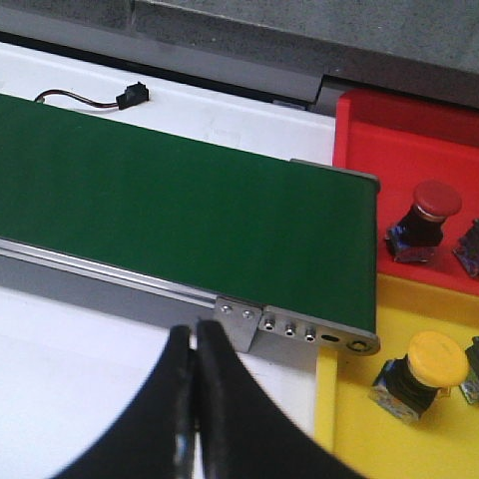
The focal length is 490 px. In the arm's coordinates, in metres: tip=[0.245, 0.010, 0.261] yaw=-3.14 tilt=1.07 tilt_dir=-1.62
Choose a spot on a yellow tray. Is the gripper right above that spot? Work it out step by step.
Yellow tray: pixel (459, 439)
Spot straight below the gripper: below the picture
Offset right in the picture ≈ 0.210 m
Offset up in the picture ≈ 0.065 m
Picture right, in the arm's axes = (cos(yaw), sin(yaw)) = (cos(-3.14), sin(-3.14)) = (-1.000, -0.002)
Picture up, in the arm's axes = (-sin(yaw), cos(yaw)) = (0.002, -1.000)
Move = offset right × picture right + offset up × picture up = 0.210 × (-1.000, -0.002) + 0.065 × (0.002, -1.000) = (-0.210, -0.065) m
Goal = tip + move = (0.245, 0.010) + (-0.210, -0.065) = (0.035, -0.055) m
Length of the move = √((-0.210)² + (-0.065)²) = 0.220 m
Lined up (within 0.02 m)? 0.220 ≥ 0.02, so no
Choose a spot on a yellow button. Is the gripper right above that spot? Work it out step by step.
Yellow button: pixel (437, 361)
Spot straight below the gripper: below the picture
Offset right in the picture ≈ 0.166 m
Offset up in the picture ≈ 0.088 m
Picture right, in the arm's axes = (cos(yaw), sin(yaw)) = (cos(-3.14), sin(-3.14)) = (-1.000, -0.002)
Picture up, in the arm's axes = (-sin(yaw), cos(yaw)) = (0.002, -1.000)
Move = offset right × picture right + offset up × picture up = 0.166 × (-1.000, -0.002) + 0.088 × (0.002, -1.000) = (-0.166, -0.088) m
Goal = tip + move = (0.245, 0.010) + (-0.166, -0.088) = (0.079, -0.078) m
Length of the move = √((-0.166)² + (-0.088)²) = 0.188 m
Lined up (within 0.02 m)? 0.188 ≥ 0.02, so no
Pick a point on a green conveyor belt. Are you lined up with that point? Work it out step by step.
Green conveyor belt: pixel (241, 225)
Spot straight below the gripper: below the picture
Offset right in the picture ≈ 0.050 m
Offset up in the picture ≈ 0.197 m
Picture right, in the arm's axes = (cos(yaw), sin(yaw)) = (cos(-3.14), sin(-3.14)) = (-1.000, -0.002)
Picture up, in the arm's axes = (-sin(yaw), cos(yaw)) = (0.002, -1.000)
Move = offset right × picture right + offset up × picture up = 0.050 × (-1.000, -0.002) + 0.197 × (0.002, -1.000) = (-0.050, -0.197) m
Goal = tip + move = (0.245, 0.010) + (-0.050, -0.197) = (0.195, -0.187) m
Length of the move = √((-0.050)² + (-0.197)²) = 0.203 m
Lined up (within 0.02 m)? 0.203 ≥ 0.02, so no
